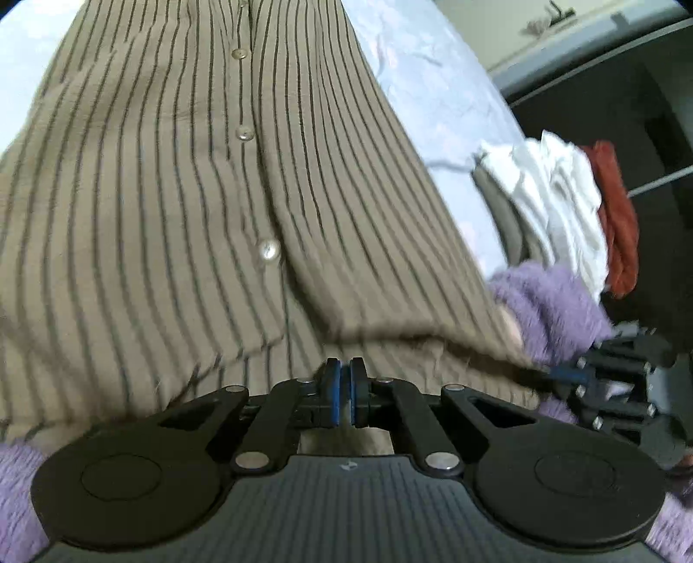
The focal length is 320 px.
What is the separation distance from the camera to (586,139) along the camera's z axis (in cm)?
113.3

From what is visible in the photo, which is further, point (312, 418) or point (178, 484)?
point (312, 418)

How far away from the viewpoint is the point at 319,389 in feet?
0.37

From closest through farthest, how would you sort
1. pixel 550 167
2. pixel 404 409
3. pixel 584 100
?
pixel 404 409 → pixel 550 167 → pixel 584 100

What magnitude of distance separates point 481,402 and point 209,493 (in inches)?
3.06

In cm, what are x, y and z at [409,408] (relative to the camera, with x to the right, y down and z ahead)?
(1.6, 3.2, 8.5)

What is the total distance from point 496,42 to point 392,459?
2.07 metres

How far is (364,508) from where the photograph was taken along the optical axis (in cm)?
4.6

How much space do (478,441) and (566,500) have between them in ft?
0.10

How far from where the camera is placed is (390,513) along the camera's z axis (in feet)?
0.15

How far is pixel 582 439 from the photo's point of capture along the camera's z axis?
55mm

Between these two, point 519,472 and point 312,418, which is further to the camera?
point 312,418

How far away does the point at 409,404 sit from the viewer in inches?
3.44

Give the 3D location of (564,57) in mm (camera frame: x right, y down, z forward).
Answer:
(1132, -1249, 1073)

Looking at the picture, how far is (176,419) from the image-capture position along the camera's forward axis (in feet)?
0.24

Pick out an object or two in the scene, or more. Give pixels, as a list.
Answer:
- dark cabinet (641, 100)
- tan shirt (182, 204)

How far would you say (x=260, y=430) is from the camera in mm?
70
